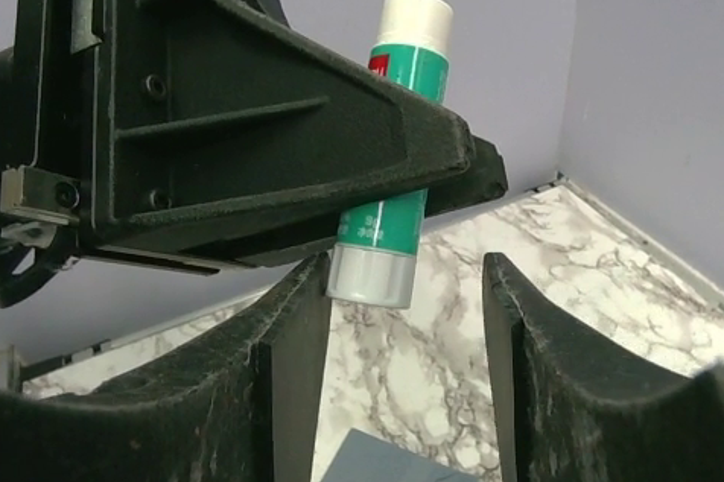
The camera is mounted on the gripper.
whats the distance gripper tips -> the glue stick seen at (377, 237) The glue stick seen at (377, 237) is 21 mm away.
